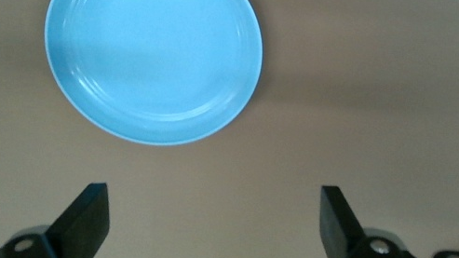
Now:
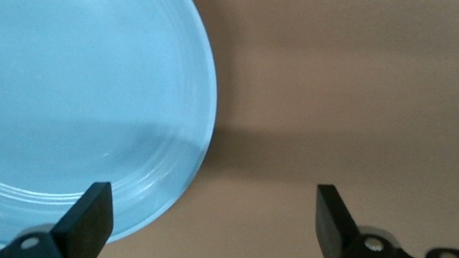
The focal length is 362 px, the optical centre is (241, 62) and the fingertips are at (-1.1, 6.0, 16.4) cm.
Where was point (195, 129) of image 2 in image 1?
[249, 71]
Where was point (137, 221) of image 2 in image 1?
[218, 123]
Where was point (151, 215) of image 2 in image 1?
[228, 118]
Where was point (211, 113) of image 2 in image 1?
[259, 61]
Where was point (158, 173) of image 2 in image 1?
[229, 96]
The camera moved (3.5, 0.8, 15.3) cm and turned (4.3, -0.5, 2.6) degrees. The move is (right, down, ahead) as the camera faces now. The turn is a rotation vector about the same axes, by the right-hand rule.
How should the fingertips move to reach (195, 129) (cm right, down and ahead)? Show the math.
Same point in image 1: (249, 71)
Lens distortion: small
Without the rotation = (249, 71) rotated by (-4.3, 0.5, -2.6) degrees = (253, 98)
Disparity in x = 253 - 195 = 58 px
Pixels from centre = 253 - 241 = 12 px
Depth = (focal length · move right - pixels from centre · move ahead) / disparity = (362 · 3.5 - 12 · 15.3) / 58 = (1267 - 183.6) / 58 = 1083.4 / 58 = 18.7 cm
Right of the camera = (x - centre x) · depth / focal length = (195 - 241) · 18.7 / 362 = -2.4 cm
Down from the camera = (y - centre y) · depth / focal length = (129 - 62) · 18.7 / 362 = 3.5 cm
Offset = (right, down, depth) - fingertips = (-2.4, 3.5, 18.7) - (-1.1, 6.0, 16.4) = (-1.3, -2.5, 2.3) cm
Between the fingers? no
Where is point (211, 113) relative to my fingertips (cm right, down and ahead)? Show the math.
Same point in image 1: (259, 61)
Lens distortion: small
Without the rotation = (259, 61) rotated by (-4.3, 0.5, -2.6) degrees = (263, 87)
Disparity in x = 263 - 211 = 52 px
Pixels from centre = 263 - 241 = 22 px
Depth = (focal length · move right - pixels from centre · move ahead) / disparity = (362 · 3.5 - 22 · 15.3) / 52 = (1267 - 336.6) / 52 = 930.4 / 52 = 17.9 cm
Right of the camera = (x - centre x) · depth / focal length = (211 - 241) · 17.9 / 362 = -1.5 cm
Down from the camera = (y - centre y) · depth / focal length = (113 - 62) · 17.9 / 362 = 2.5 cm
Offset = (right, down, depth) - fingertips = (-1.5, 2.5, 17.9) - (-1.1, 6.0, 16.4) = (-0.4, -3.5, 1.5) cm
Between the fingers? no
